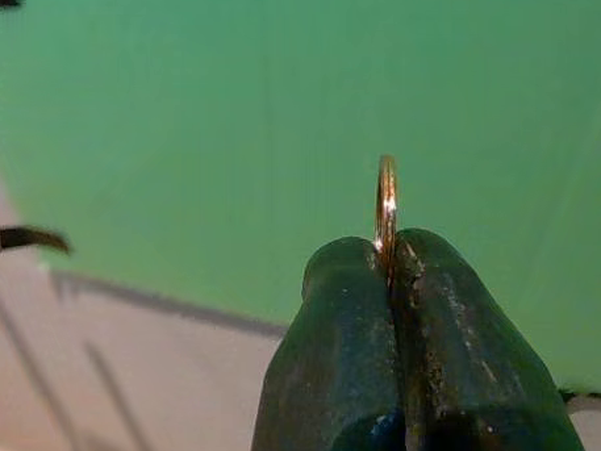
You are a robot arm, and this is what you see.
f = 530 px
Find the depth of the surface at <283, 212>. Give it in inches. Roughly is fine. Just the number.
10

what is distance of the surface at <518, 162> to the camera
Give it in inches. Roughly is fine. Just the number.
8

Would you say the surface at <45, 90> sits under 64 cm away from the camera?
yes

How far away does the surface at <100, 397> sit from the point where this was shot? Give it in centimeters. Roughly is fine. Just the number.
54

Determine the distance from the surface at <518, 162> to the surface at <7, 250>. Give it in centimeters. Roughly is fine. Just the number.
32

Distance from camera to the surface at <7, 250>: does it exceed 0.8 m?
no

